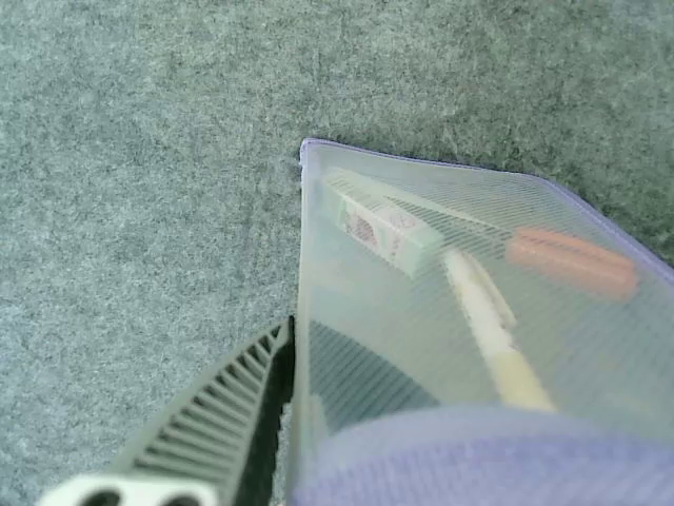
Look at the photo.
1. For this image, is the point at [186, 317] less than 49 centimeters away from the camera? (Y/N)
Y
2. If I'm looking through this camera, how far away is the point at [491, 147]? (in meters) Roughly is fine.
0.25 meters
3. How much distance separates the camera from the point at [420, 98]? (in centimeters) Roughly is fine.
25 centimeters
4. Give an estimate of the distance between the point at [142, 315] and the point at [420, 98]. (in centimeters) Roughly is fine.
19 centimeters
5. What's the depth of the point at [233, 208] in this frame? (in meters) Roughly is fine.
0.25 meters
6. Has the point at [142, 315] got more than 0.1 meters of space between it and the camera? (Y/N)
Y
